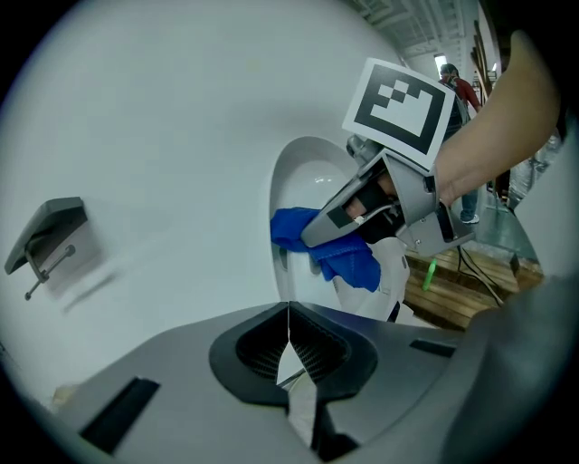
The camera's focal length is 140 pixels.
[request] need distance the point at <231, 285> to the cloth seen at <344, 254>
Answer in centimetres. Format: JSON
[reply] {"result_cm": 19.9}
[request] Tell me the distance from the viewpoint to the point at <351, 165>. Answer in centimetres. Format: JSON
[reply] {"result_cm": 30.7}
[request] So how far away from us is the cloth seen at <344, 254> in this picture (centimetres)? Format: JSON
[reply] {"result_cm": 15.0}
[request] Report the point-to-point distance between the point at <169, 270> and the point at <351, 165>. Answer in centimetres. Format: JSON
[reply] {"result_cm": 45.5}
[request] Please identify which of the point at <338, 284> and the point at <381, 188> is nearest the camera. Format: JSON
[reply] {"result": "point at <381, 188>"}
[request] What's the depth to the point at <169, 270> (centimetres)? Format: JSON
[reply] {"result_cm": 19.6}
